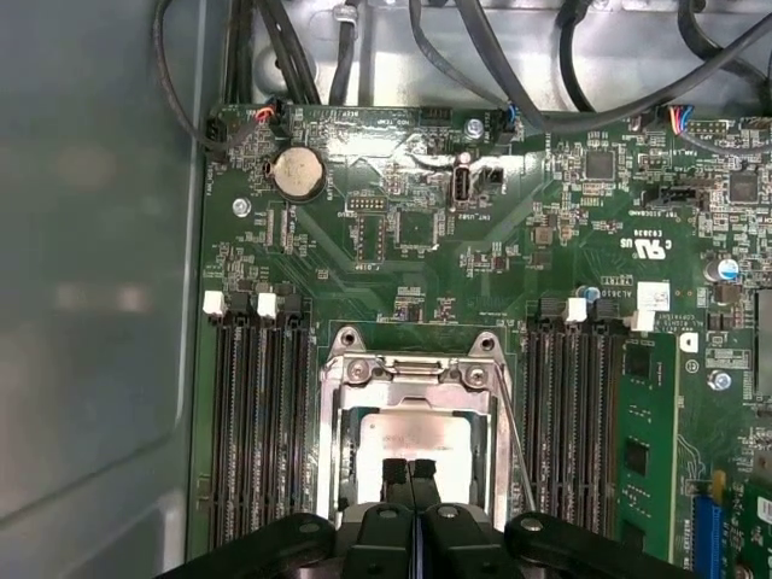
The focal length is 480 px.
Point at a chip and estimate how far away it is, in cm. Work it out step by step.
Position in the image: (636, 452)
Endpoints: (634, 472), (637, 442)
Span in pixels = sqrt((637 - 634)^2 + (472 - 442)^2) = 30 px
Physical span: about 1.1 cm
Distance = focal length * physical span / span in pixels = 480 * 1.1 / 30 = 17.6 cm
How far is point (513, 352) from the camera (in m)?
0.191
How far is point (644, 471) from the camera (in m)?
0.166
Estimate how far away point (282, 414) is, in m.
0.192
